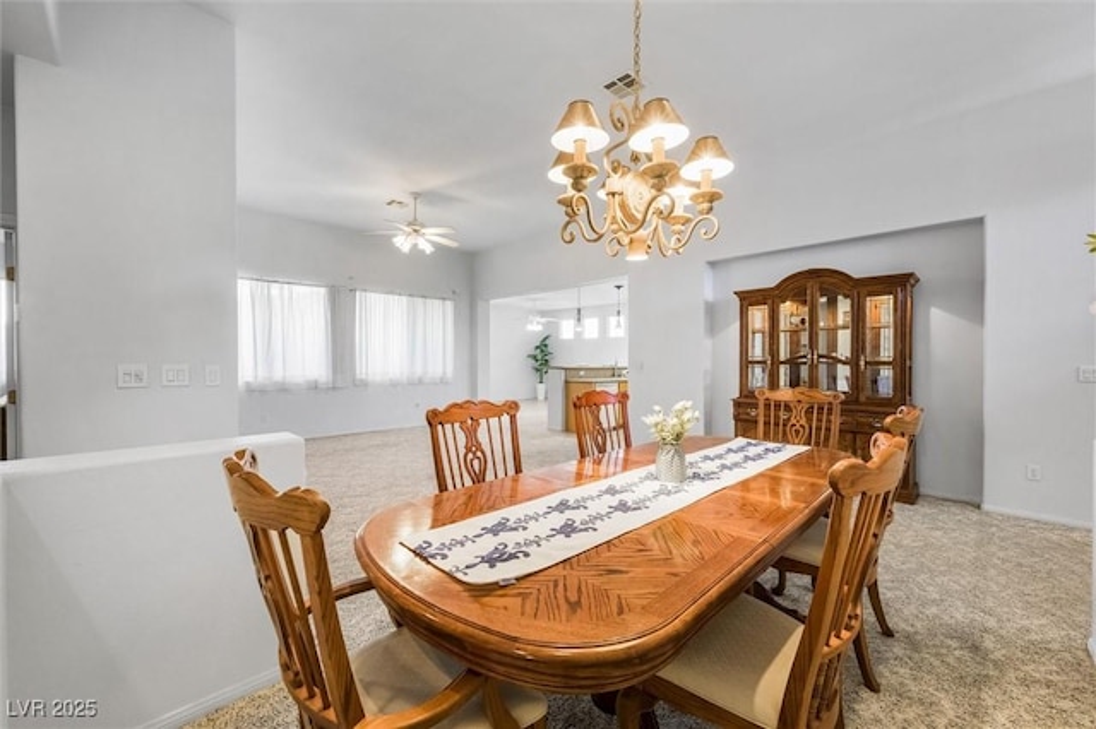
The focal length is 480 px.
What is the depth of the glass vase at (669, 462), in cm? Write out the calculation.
Endpoints: (670, 441), (670, 482)
True span ≈ 15.3 cm
Apparent span = 482 − 441 = 41 px
Distance from the camera = focal length × true span / apparent span = 480 × 15.3 / 41 = 179.1 cm
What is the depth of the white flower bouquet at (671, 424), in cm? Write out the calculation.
Endpoints: (642, 419), (699, 419)
True span ≈ 21.2 cm
Apparent span = 699 − 642 = 57 px
Distance from the camera = focal length × true span / apparent span = 480 × 21.2 / 57 = 178.5 cm
